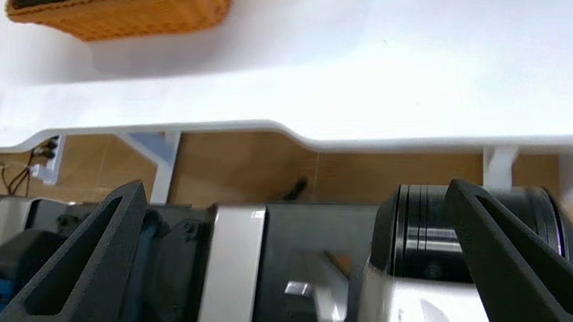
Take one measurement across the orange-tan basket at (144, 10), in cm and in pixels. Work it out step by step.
Physical span ≈ 25.1 cm
Edge pixels: (22, 22), (229, 3)
Span in pixels = √((229 − 22)² + (22 − 3)²) = 208 px
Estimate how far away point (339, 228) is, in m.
0.332
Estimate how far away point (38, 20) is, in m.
0.465
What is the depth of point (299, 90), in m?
0.396
